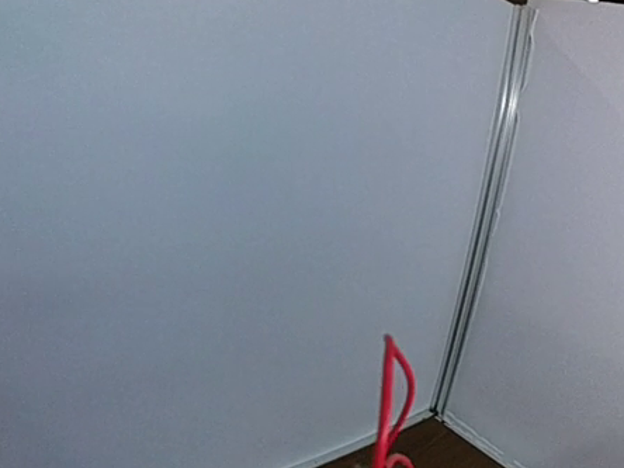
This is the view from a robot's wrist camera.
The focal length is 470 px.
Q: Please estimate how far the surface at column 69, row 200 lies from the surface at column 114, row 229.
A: About 0.069 m.
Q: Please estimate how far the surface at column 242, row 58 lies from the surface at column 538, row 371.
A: About 0.802 m.
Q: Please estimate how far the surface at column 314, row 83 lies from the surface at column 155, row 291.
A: About 0.358 m.
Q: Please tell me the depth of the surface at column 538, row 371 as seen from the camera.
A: About 0.861 m.
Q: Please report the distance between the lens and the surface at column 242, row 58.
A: About 0.576 m.
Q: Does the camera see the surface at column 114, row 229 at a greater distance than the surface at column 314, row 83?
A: No.
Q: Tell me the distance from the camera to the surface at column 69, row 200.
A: About 0.513 m.
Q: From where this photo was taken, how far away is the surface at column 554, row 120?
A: About 0.805 m.
